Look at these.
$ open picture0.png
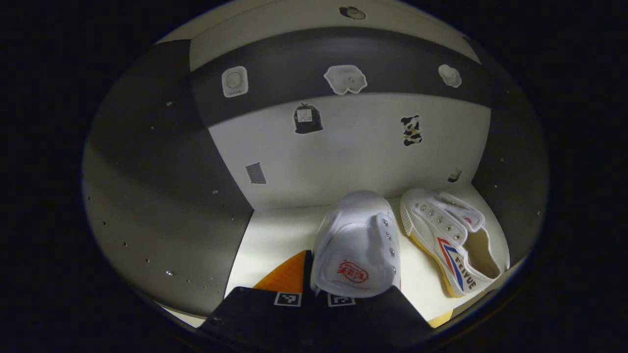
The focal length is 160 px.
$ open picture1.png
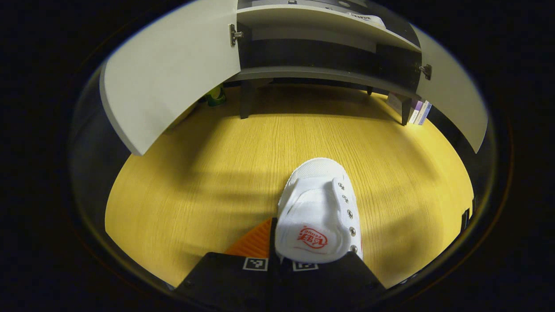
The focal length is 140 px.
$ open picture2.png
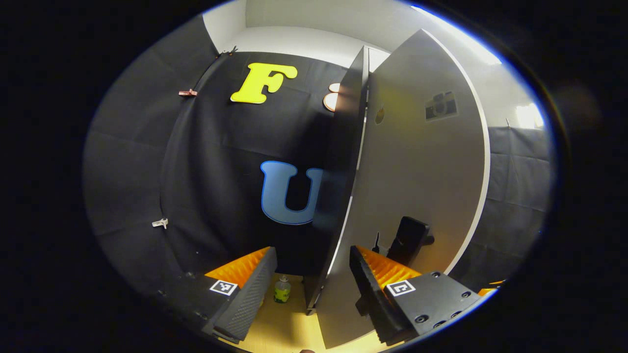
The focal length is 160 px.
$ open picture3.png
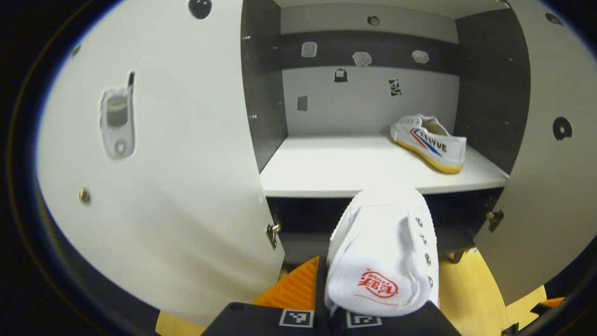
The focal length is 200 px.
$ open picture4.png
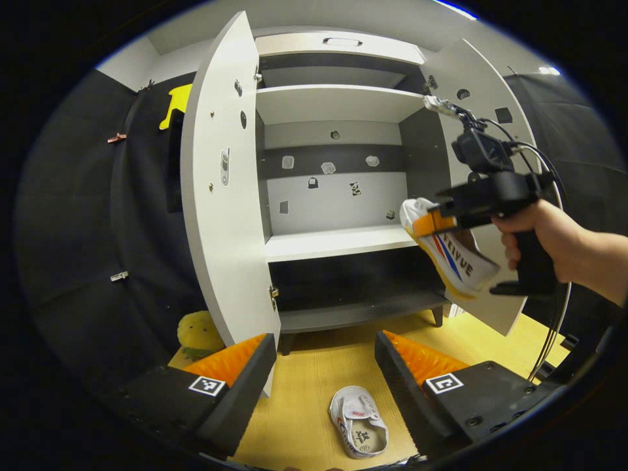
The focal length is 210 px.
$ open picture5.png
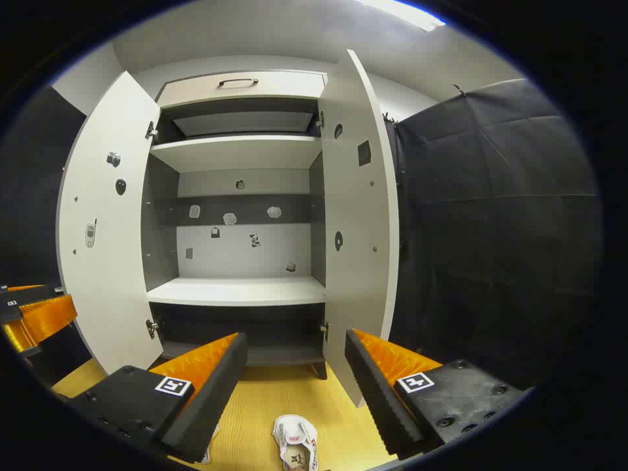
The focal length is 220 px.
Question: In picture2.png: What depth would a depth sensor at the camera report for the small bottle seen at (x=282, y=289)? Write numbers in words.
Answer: Four hundred twenty-five millimetres

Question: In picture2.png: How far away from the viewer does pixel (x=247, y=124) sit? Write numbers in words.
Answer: Six hundred thirteen millimetres

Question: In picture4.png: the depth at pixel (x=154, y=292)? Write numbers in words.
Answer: Seven hundred twenty-one millimetres

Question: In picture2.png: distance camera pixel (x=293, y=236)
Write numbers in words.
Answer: Six hundred seventy-three millimetres

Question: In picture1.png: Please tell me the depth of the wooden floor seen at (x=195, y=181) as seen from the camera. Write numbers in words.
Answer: Two hundred three millimetres

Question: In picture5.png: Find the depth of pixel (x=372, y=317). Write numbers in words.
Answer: Two hundred sixty-nine millimetres

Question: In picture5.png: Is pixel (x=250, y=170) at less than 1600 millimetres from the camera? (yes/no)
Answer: Yes

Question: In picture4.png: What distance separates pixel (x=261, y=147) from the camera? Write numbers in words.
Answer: Five hundred fifty-five millimetres

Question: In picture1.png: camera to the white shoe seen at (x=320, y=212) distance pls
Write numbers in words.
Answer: One hundred thirteen millimetres

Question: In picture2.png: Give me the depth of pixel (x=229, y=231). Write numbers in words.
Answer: Six hundred ten millimetres

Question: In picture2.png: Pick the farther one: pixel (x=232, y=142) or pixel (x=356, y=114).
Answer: Pixel (x=232, y=142)

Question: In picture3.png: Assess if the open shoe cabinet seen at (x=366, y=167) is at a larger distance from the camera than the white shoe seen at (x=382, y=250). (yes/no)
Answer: Yes

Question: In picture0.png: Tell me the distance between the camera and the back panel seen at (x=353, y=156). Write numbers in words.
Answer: One hundred ninety-seven millimetres

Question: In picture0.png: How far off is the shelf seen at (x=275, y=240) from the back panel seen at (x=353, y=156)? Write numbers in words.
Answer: One hundred eighty-five millimetres

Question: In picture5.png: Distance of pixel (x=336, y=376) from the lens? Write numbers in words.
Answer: Three hundred sixty-nine millimetres

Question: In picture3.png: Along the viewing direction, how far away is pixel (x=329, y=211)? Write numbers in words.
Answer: Four hundred ninety-nine millimetres

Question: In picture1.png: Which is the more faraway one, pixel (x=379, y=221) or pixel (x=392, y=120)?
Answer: Pixel (x=392, y=120)

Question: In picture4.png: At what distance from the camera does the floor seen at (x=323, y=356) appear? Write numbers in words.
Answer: Four hundred sixty-three millimetres

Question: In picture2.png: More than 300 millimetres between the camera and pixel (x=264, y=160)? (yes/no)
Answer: Yes

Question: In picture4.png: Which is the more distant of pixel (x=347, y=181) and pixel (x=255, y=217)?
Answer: Pixel (x=347, y=181)

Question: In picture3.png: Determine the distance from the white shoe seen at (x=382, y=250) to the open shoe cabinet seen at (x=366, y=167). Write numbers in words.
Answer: Two hundred thirty-nine millimetres

